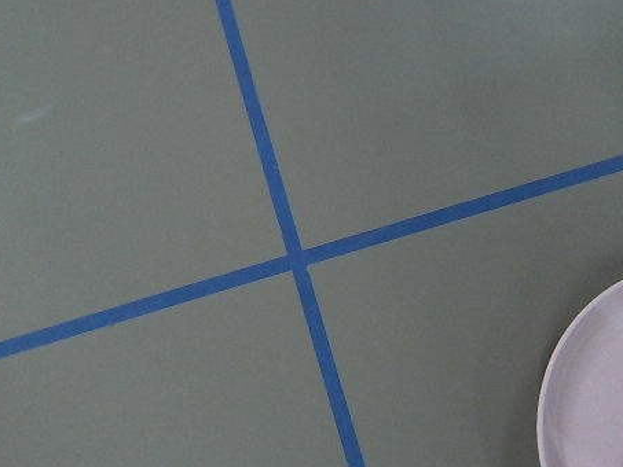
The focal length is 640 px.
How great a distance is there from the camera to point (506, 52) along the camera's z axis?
42.8 centimetres

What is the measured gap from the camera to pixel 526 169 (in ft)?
1.37

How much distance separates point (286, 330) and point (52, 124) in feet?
0.68

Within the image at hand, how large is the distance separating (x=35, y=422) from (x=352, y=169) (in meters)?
0.25

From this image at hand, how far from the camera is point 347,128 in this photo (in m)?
0.42

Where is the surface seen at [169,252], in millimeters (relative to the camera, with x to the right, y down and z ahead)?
(-91, 12, 410)

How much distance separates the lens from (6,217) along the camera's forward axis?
41.4cm

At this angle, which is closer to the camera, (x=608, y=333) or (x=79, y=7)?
(x=608, y=333)

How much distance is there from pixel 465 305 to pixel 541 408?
0.245 ft

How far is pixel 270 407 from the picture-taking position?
39.7 centimetres

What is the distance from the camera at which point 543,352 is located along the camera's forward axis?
1.313 ft

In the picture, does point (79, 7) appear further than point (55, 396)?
Yes

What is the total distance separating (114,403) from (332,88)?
0.24 m

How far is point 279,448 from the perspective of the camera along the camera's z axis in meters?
0.39

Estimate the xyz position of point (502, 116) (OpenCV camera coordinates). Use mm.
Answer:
(127, -78, 422)

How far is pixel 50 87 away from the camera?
0.43 meters

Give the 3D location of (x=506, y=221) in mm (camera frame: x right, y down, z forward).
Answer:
(126, -8, 412)

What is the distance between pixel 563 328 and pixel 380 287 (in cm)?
11.7

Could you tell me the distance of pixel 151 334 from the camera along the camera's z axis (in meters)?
0.40

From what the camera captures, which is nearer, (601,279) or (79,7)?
(601,279)

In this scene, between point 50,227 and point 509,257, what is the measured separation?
0.30m
